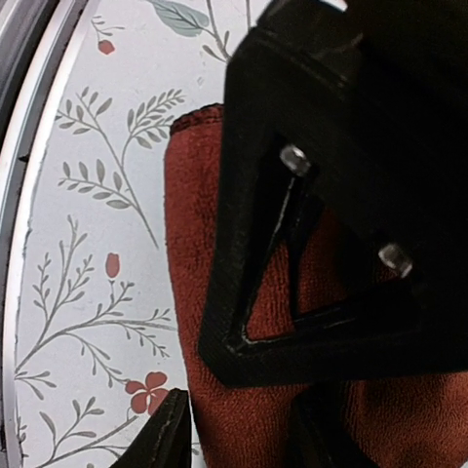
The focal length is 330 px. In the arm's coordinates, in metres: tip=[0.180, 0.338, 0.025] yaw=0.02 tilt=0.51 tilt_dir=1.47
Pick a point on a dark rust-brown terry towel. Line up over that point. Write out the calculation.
Dark rust-brown terry towel: pixel (430, 421)
Going straight down, the gripper lands at: (239, 401)
Gap right in the picture ≈ 0.063 m
Gap up in the picture ≈ -0.013 m
Picture right, in the arm's axes = (cos(yaw), sin(yaw)) = (cos(0.02), sin(0.02)) = (1.000, 0.020)
Picture up, in the arm's axes = (-sin(yaw), cos(yaw)) = (-0.020, 1.000)
Move = gap right × picture right + gap up × picture up = 0.063 × (1.000, 0.020) + (-0.013) × (-0.020, 1.000) = (0.063, -0.012) m
Goal = tip + move = (0.180, 0.338) + (0.063, -0.012) = (0.243, 0.326) m
Distance to move = √(0.063² + (-0.012)²) = 0.064 m
Already lined up (within 0.02 m)? 0.064 ≥ 0.02, so no
